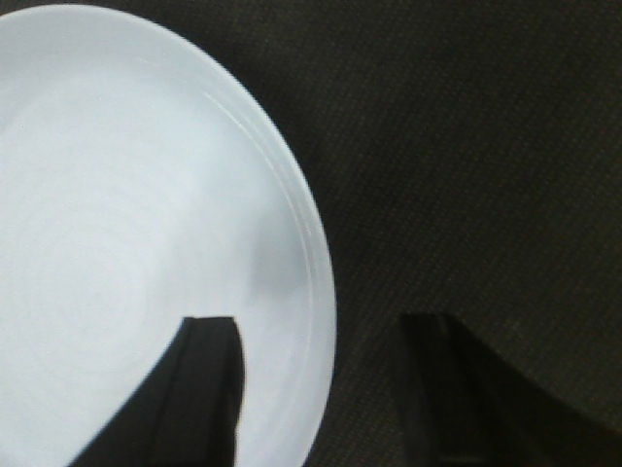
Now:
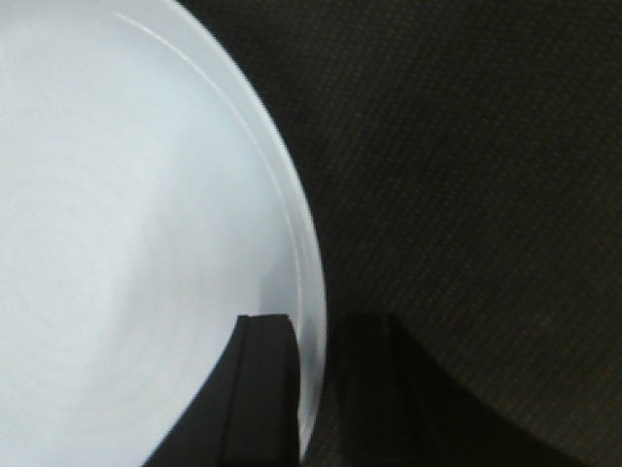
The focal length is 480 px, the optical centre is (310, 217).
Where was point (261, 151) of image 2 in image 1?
[284, 182]
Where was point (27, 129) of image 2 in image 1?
[82, 163]
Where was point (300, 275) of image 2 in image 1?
[314, 284]
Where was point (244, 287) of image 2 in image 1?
[264, 296]
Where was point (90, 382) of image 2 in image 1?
[123, 383]
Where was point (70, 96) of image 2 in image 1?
[122, 136]
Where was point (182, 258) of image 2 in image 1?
[210, 272]
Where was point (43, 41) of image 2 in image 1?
[102, 91]
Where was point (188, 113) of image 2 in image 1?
[223, 151]
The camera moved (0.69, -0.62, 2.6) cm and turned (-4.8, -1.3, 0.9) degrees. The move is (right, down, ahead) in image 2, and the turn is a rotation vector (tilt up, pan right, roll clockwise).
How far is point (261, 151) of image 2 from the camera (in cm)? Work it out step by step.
Same point in image 1: (284, 182)
Lens distortion: small
Without the rotation = (284, 182) rotated by (4.8, 1.3, -0.9) degrees = (294, 142)
Disparity in x = 294 - 261 = 33 px
Pixels from centre = 294 - 310 = -16 px
Depth = (focal length * move right - pixels from centre * move ahead) / disparity = (480 * 0.69 - (-16) * 2.6) / 33 = (331.2 - (-41.6)) / 33 = 372.8 / 33 = 11.3 cm
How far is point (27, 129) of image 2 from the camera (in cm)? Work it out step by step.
Same point in image 1: (82, 163)
Lens distortion: small
Without the rotation = (82, 163) rotated by (4.8, 1.3, -0.9) degrees = (91, 126)
Disparity in x = 91 - 27 = 64 px
Pixels from centre = 91 - 310 = -219 px
Depth = (focal length * move right - pixels from centre * move ahead) / disparity = (480 * 0.69 - (-219) * 2.6) / 64 = (331.2 - (-569.4)) / 64 = 900.6 / 64 = 14.1 cm
